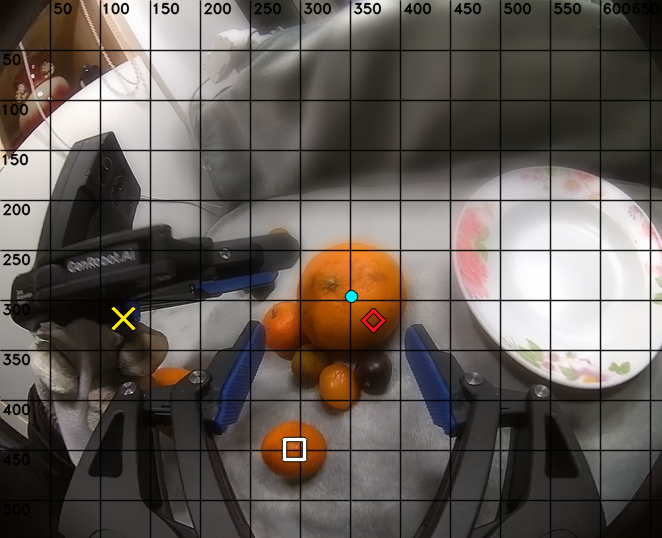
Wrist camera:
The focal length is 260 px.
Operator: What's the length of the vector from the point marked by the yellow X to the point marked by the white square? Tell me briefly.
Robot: Approximately 115 mm.
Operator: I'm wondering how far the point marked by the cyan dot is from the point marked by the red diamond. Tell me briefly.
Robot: About 18 mm.
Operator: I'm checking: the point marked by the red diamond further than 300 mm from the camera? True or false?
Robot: false
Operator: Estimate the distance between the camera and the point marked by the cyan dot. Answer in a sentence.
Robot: I'd estimate 137 mm.
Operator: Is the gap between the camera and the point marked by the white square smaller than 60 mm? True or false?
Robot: false
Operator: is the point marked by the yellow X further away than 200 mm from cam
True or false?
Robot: false
